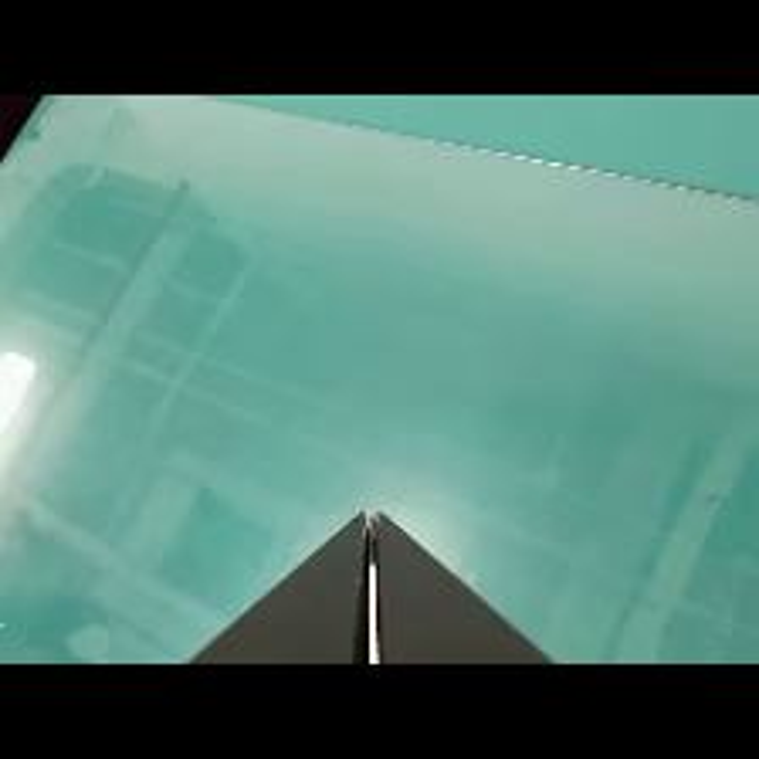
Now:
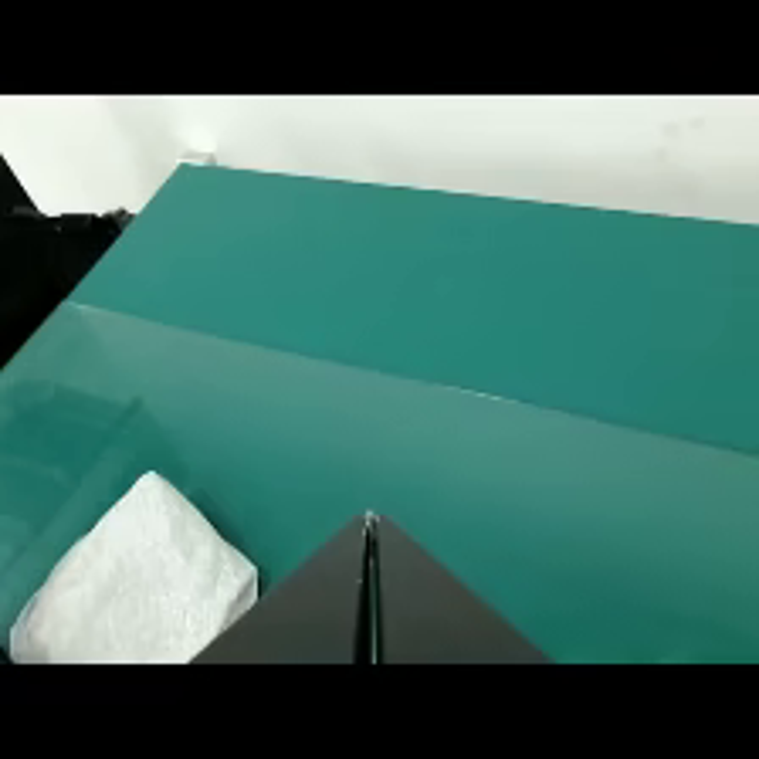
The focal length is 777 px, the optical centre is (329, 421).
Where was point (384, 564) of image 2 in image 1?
on the gripper
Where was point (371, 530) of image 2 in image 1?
on the gripper
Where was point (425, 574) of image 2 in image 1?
on the gripper
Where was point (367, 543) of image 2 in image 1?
on the gripper
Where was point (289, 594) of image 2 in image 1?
on the gripper
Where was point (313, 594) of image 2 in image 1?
on the gripper
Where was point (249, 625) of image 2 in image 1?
on the gripper
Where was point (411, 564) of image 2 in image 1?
on the gripper
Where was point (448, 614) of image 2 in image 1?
on the gripper
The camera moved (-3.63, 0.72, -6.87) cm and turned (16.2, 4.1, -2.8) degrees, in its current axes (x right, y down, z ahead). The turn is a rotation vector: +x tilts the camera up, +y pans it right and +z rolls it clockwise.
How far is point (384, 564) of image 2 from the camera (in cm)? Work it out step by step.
Match in image 1: it moves with the camera, so can't triangulate
Depth ≈ 13.9 cm
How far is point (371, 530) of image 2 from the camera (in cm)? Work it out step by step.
Match in image 1: it moves with the camera, so can't triangulate
Depth ≈ 15.6 cm
